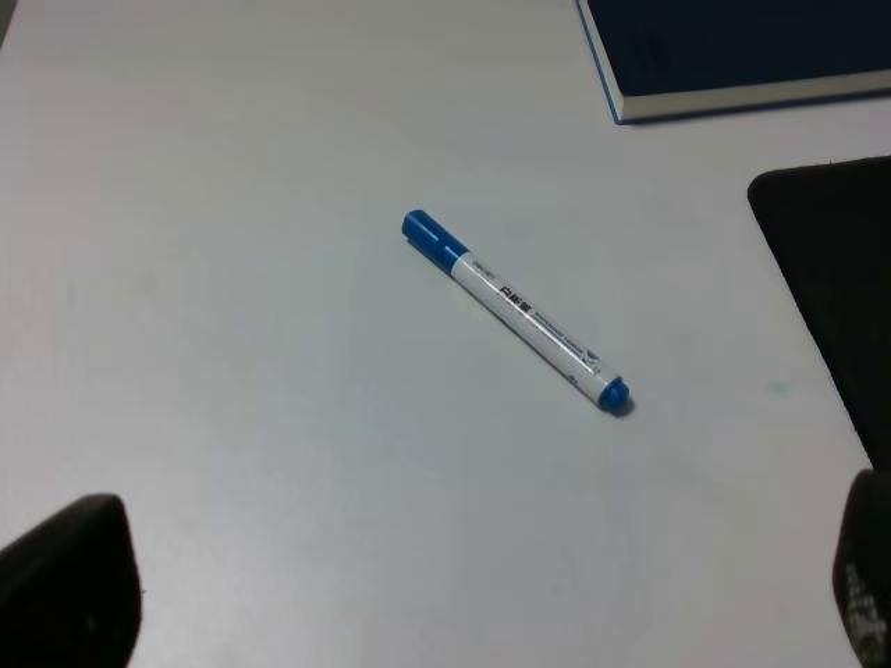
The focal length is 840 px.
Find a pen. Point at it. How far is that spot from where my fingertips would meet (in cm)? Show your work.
Where the fingertips would meet: pixel (476, 544), depth: about 12.4 cm
Pen: pixel (517, 308), depth: about 38.4 cm
Forward = object depth - fingertip depth = 38.4 - 12.4 = 26.0 cm
Right of the fingertips: about 2.6 cm
Down from the fingertips: about -4.4 cm
Total distance = sqrt(forward^2 + right^2 + down^2) = sqrt(26.0^2 + 2.6^2 + (-4.4)^2) = 26.5 cm
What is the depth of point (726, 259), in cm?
42.0
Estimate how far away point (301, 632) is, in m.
0.320
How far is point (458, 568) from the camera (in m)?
0.335
